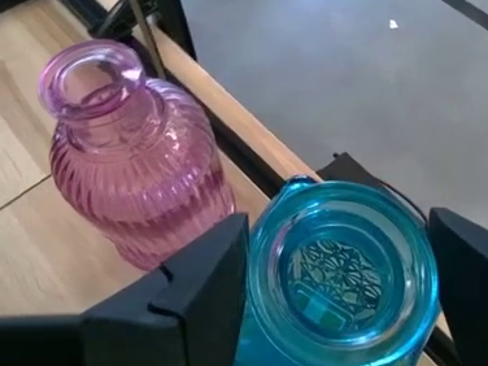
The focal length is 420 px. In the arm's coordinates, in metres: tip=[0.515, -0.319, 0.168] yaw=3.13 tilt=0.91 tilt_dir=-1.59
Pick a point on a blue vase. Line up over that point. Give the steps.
Blue vase: pixel (341, 288)
Going straight down, the gripper lands at: (341, 228)
Gap right in the image ≈ -0.001 m
Gap up in the image ≈ -0.015 m
Image right, in the arm's axes = (cos(yaw), sin(yaw)) = (cos(3.13), sin(3.13)) = (-1.000, 0.012)
Image up, in the arm's axes = (-sin(yaw), cos(yaw)) = (-0.012, -1.000)
Move = gap right · image right + gap up · image up = -0.001 · (-1.000, 0.012) + (-0.015) · (-0.012, -1.000) = (0.001, 0.015) m
New position = tip + move = (0.515, -0.319) + (0.001, 0.015) = (0.516, -0.304) m
Distance to move = √(0.001² + 0.015²) = 0.015 m
Lined up already (within 0.02 m)? 0.015 < 0.02, so yes
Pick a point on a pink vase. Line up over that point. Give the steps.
Pink vase: pixel (134, 158)
Going straight down, the gripper lands at: (341, 228)
Gap right in the image ≈ -0.067 m
Gap up in the image ≈ 0.033 m
Image right, in the arm's axes = (cos(yaw), sin(yaw)) = (cos(3.13), sin(3.13)) = (-1.000, 0.012)
Image up, in the arm's axes = (-sin(yaw), cos(yaw)) = (-0.012, -1.000)
Move = gap right · image right + gap up · image up = -0.067 · (-1.000, 0.012) + 0.033 · (-0.012, -1.000) = (0.067, -0.034) m
New position = tip + move = (0.515, -0.319) + (0.067, -0.034) = (0.582, -0.353) m
Distance to move = √(0.067² + (-0.034)²) = 0.075 m
Lined up already (within 0.02 m)? 0.075 ≥ 0.02, so no
